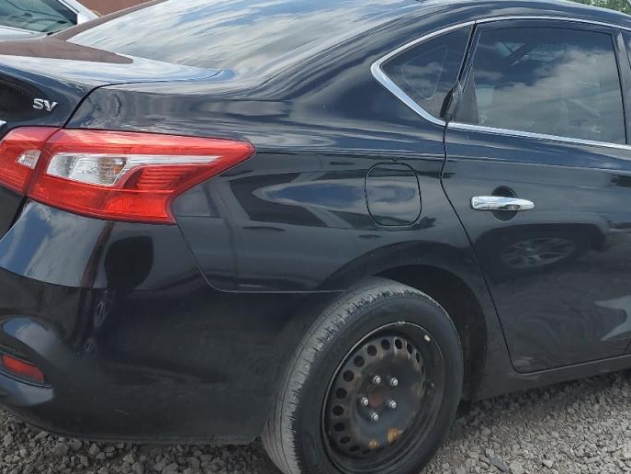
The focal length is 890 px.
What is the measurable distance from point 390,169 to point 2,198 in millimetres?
1022

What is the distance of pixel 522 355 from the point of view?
2957 millimetres

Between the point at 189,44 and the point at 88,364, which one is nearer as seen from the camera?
the point at 88,364

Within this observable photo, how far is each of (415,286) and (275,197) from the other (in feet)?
2.16

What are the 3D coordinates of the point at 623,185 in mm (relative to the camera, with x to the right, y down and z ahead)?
(1097, -186, 3093)

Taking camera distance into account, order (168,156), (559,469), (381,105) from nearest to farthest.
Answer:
(168,156) < (381,105) < (559,469)

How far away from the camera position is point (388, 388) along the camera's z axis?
2659mm

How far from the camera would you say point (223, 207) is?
7.29 feet

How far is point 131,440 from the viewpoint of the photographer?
2338mm

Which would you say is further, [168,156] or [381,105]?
[381,105]

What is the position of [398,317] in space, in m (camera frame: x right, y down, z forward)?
(0.24, 0.23, 2.56)

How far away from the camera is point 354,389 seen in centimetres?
258

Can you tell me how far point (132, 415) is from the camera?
7.45 ft

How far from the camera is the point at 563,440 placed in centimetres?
332

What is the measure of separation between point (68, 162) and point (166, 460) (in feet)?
3.82

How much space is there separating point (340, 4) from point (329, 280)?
1.07 m

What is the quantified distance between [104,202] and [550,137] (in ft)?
5.11

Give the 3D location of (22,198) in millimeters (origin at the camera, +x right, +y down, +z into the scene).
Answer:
(-709, -92, 2231)

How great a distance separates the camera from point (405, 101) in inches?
104

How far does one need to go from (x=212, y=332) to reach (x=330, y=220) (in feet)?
1.40

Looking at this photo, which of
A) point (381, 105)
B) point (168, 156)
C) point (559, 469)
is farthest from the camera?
point (559, 469)

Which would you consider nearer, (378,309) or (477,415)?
(378,309)

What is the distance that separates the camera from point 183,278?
2185mm
